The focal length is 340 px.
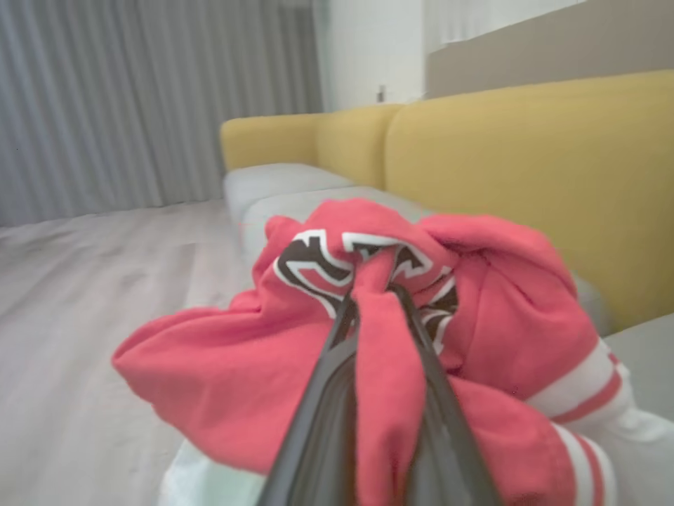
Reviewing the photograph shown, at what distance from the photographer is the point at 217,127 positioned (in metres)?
3.210

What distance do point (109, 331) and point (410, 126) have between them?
127.4cm

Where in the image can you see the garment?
(489, 315)

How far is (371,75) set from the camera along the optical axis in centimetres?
221.4

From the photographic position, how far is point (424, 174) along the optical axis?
118.4cm

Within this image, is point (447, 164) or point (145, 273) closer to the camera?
point (447, 164)

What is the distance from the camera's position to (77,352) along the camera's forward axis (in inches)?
44.58

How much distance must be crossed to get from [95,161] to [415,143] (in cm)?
294.4

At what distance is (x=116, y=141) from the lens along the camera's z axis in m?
3.047

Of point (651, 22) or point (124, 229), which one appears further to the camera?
point (124, 229)

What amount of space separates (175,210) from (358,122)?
6.564 feet

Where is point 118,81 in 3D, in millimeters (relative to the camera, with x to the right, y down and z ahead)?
(-1738, -1371, 2931)

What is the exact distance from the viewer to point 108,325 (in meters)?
1.281

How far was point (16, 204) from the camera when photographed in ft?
9.749

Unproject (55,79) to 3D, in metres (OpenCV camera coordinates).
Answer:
(-2.150, -1.330, 2.812)

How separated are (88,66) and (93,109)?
31.4cm

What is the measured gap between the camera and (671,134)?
18.22 inches

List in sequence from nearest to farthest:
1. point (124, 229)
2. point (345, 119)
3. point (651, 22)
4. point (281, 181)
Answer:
1. point (651, 22)
2. point (281, 181)
3. point (345, 119)
4. point (124, 229)
